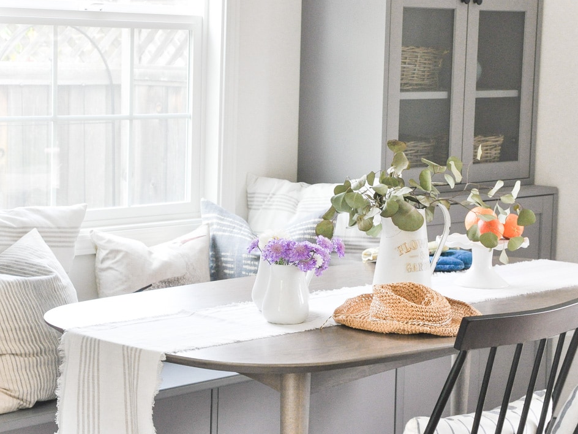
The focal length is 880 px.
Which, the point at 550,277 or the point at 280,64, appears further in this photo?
the point at 280,64

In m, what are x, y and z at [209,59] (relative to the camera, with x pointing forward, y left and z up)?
(3.32, 0.30, 0.60)

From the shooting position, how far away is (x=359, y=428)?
2.93 meters

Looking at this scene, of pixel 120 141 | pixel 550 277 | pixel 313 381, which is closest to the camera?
pixel 313 381

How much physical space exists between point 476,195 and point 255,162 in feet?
4.72

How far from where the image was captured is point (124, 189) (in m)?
3.18

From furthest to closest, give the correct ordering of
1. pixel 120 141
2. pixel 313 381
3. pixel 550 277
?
1. pixel 120 141
2. pixel 550 277
3. pixel 313 381

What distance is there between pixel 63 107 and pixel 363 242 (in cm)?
115

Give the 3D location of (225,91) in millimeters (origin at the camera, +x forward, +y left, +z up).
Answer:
(3284, 237, 471)

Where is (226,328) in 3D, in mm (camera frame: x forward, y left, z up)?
(1939, 138, -245)

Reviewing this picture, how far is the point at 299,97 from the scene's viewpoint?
11.9 ft

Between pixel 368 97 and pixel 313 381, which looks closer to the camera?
pixel 313 381

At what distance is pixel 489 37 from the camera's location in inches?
141

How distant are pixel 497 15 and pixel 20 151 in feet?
6.47

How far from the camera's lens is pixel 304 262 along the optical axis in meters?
1.92

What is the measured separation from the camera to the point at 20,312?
2324mm

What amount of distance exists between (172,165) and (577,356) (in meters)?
1.86

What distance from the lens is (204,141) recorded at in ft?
11.0

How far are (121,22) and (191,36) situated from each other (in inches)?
12.0

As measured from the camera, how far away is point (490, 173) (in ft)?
12.1

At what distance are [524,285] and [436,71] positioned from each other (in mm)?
1278

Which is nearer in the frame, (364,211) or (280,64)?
(364,211)

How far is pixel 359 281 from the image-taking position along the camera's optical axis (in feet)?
8.07
